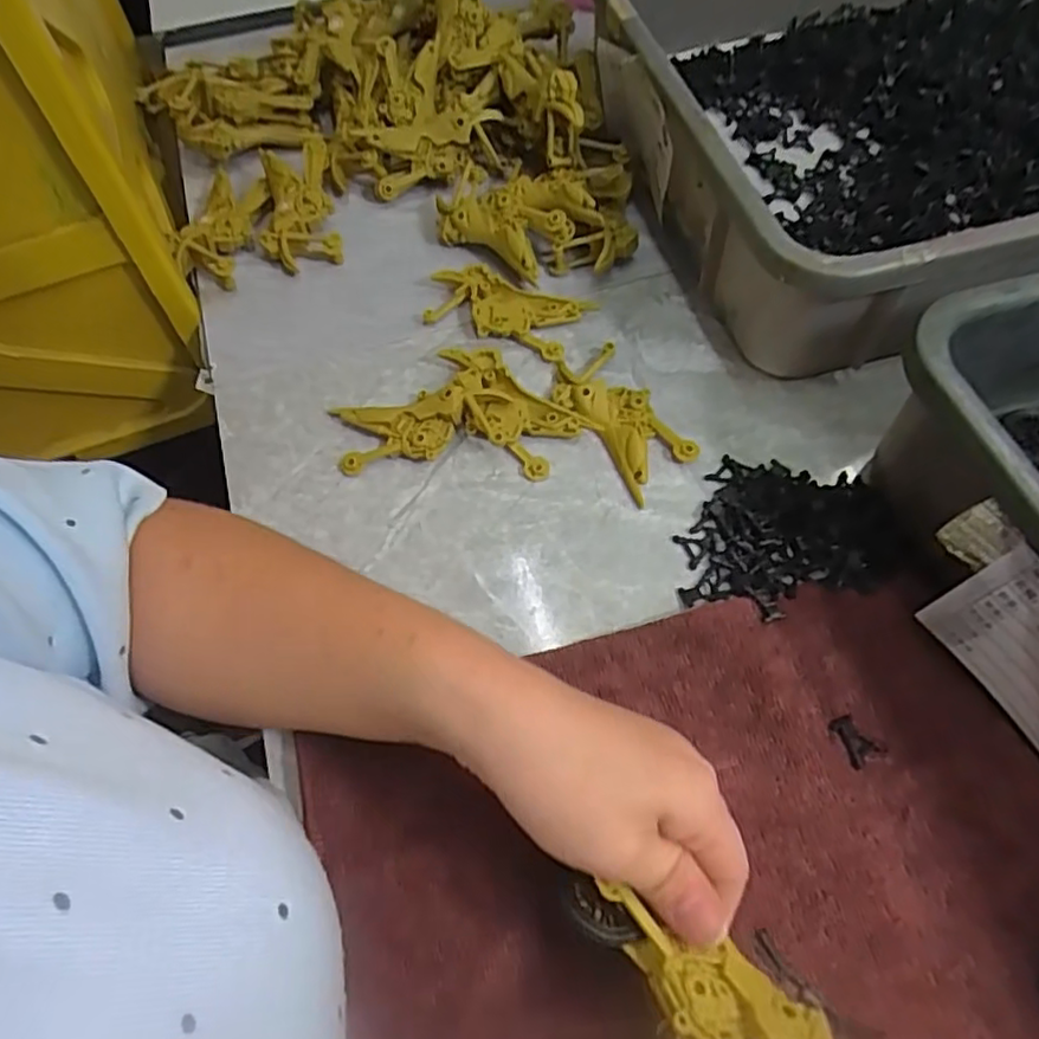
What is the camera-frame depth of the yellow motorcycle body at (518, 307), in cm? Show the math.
Edges: (432, 274), (579, 319)
Actual size across the line of sight ≈ 9.7 cm
Size in pixels = sqrt((579 - 432)^2 + (319 - 274)^2) = 154 px
Focal length ≈ 740 px
Depth = focal length * actual size / size in pixels = 740 * 9.7 / 154 = 46.6 cm
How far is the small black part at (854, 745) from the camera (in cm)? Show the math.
Edges: (833, 718), (863, 767)
Actual size across the line of sight ≈ 2.5 cm
Size in pixels = sqrt((863 - 833)^2 + (767 - 718)^2) = 57 px
Depth = focal length * actual size / size in pixels = 740 * 2.5 / 57 = 32.5 cm
